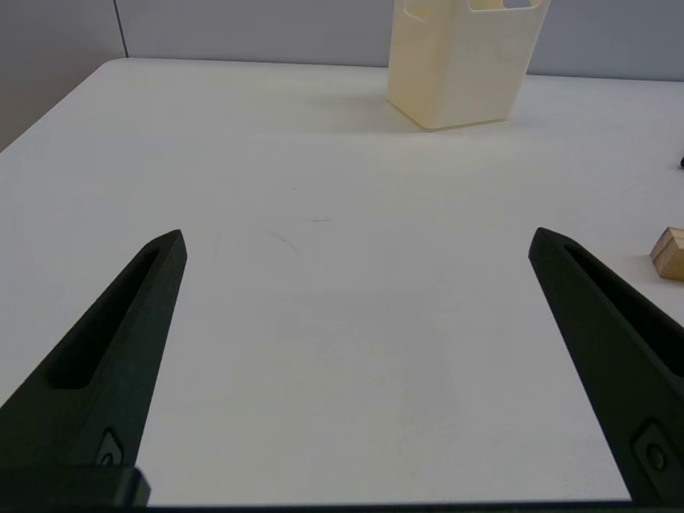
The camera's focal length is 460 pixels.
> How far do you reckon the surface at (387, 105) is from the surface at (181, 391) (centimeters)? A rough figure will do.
Just about 38 centimetres.
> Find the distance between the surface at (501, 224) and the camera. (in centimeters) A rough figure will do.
Roughly 34 centimetres from the viewpoint.
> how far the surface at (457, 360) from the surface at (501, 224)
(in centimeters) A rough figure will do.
It comes to 14 centimetres.
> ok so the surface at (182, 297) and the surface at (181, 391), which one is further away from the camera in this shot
The surface at (182, 297), it's more distant.
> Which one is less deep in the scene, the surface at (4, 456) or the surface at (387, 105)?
Should be the surface at (4, 456).
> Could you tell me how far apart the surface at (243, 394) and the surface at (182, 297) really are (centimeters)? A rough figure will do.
8 centimetres or so.
